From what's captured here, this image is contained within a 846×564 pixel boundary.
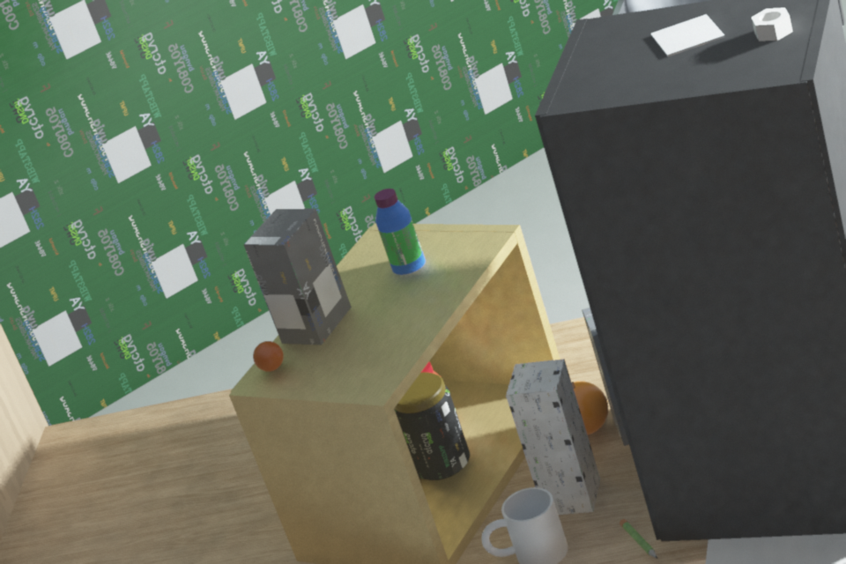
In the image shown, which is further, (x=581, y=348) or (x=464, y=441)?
(x=581, y=348)

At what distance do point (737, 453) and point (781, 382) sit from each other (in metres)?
0.125

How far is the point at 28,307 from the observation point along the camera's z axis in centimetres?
449.9

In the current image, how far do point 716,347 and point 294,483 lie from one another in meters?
0.615

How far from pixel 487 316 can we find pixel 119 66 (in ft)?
6.314

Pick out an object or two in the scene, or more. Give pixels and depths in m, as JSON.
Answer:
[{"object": "box", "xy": [553, 434], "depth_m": 2.499}, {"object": "ball", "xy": [268, 356], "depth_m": 2.506}]

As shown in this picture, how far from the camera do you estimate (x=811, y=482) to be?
2349 mm

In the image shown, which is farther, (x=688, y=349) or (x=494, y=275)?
(x=494, y=275)

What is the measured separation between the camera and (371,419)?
2411mm

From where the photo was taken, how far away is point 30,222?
443.8 cm

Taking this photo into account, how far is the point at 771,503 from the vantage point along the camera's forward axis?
2.384m

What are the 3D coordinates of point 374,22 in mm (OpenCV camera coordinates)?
(-121, -642, 4783)

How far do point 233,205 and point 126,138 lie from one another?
345 millimetres

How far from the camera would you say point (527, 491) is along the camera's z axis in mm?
2505

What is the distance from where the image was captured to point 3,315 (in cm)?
447.0

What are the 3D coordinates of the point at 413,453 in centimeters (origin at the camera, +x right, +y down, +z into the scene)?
(-1.3, 23.6, 266.6)

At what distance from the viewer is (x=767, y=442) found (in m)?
2.333

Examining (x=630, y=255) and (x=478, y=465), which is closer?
(x=630, y=255)
